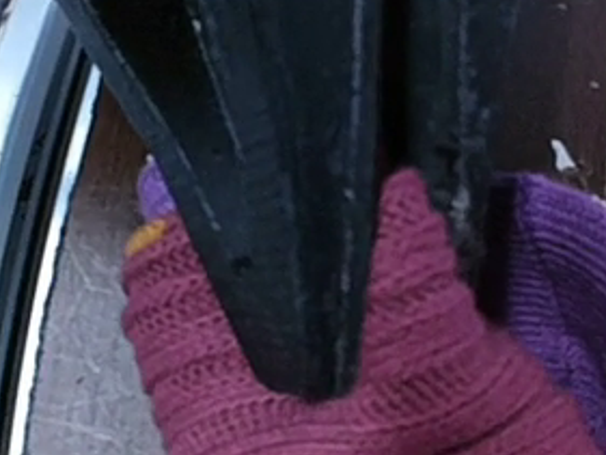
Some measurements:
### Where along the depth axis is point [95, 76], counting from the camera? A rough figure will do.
From where the picture was taken, point [95, 76] is about 6 in away.

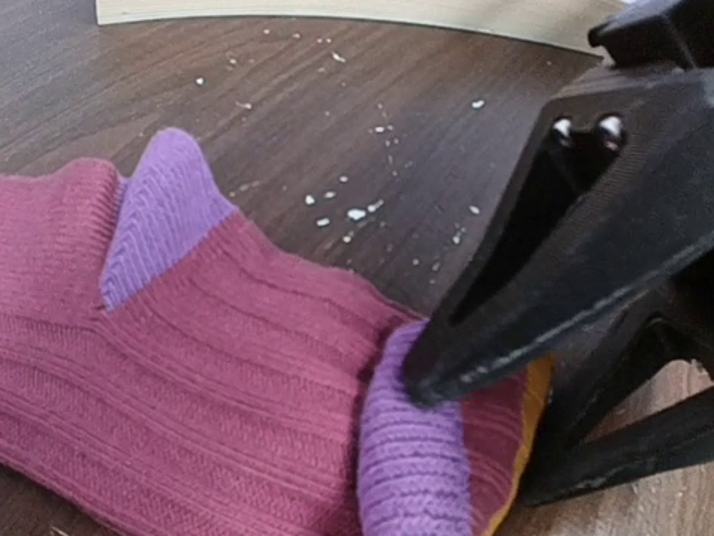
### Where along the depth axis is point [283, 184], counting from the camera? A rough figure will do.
From where the picture was taken, point [283, 184] is about 6 in away.

